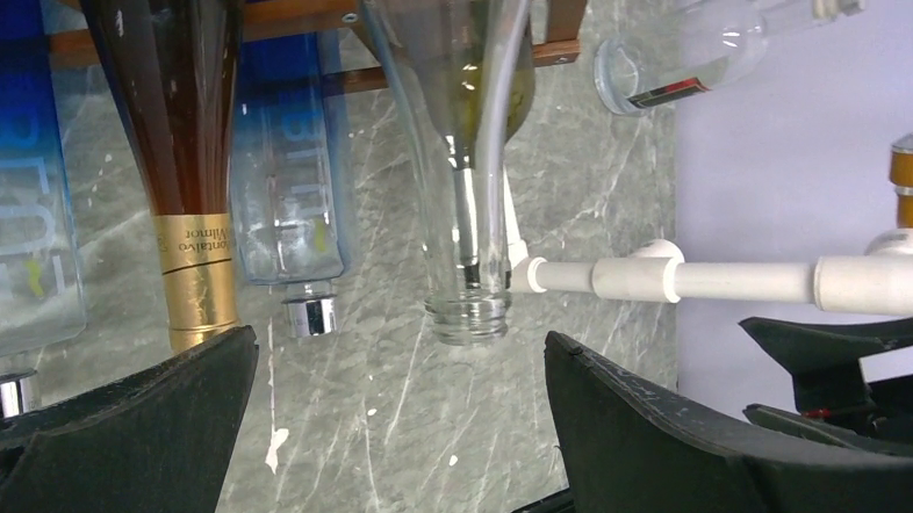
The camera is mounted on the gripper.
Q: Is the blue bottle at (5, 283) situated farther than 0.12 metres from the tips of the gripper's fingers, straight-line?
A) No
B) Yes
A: B
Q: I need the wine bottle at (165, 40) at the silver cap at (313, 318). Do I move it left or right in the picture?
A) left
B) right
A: B
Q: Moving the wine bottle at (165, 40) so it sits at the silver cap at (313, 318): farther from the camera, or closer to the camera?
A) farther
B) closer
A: A
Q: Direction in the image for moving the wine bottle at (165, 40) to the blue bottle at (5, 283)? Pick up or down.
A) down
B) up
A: A
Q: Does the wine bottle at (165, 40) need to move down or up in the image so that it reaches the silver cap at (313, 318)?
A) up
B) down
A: B
